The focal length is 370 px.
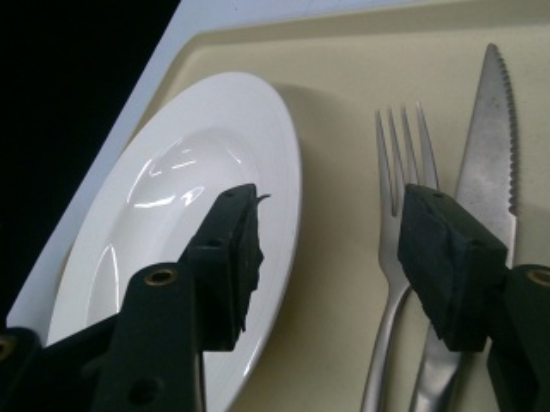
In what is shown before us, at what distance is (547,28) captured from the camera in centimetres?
12.4

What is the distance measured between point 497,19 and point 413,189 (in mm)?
92

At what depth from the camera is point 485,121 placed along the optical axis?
0.127 meters

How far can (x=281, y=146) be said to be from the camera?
15.9cm

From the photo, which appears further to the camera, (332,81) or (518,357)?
(332,81)

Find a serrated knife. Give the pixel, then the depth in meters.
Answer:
[485,146], 0.124 meters

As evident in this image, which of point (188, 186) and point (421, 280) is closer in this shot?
point (421, 280)

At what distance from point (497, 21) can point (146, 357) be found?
16.1 cm

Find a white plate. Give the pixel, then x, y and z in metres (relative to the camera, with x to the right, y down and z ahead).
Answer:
(184,187), at (-0.057, -0.012, 0.244)

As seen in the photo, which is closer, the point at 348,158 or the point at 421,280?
the point at 421,280

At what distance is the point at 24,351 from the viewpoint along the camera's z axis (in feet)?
0.192

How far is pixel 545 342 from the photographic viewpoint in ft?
0.173

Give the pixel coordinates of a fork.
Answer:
(391, 248)

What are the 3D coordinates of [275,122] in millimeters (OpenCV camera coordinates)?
(1, -37, 168)

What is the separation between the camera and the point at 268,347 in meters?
0.162

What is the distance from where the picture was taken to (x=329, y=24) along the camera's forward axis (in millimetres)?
205

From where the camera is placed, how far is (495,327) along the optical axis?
0.222 ft

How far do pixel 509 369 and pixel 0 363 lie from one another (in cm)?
8.1

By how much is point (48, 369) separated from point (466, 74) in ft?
0.515

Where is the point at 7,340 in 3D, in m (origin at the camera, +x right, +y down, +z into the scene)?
(-0.041, 0.021, 0.061)
